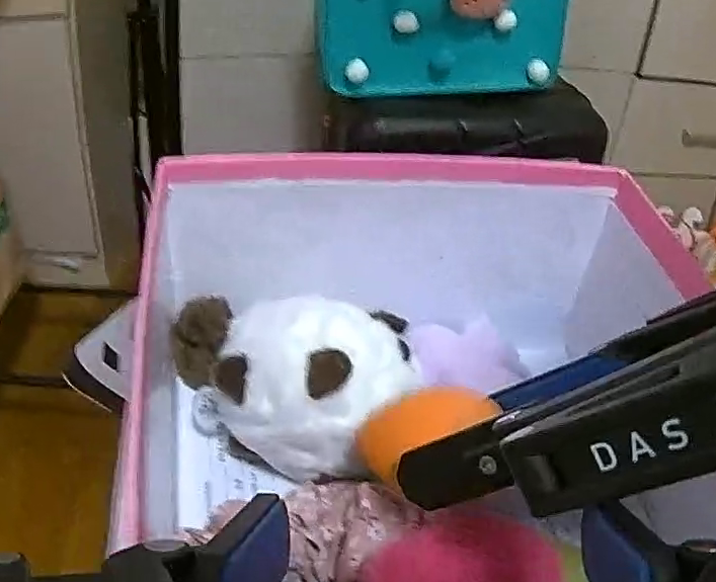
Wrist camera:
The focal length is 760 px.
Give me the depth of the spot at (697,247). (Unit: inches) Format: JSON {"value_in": 49.5}
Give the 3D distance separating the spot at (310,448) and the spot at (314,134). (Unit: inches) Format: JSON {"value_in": 35.3}
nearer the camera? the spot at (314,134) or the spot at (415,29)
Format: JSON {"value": "spot at (415,29)"}
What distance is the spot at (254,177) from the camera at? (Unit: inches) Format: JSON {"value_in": 12.3}
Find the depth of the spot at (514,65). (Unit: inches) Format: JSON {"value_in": 36.0}
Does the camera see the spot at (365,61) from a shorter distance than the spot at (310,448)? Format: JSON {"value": false}
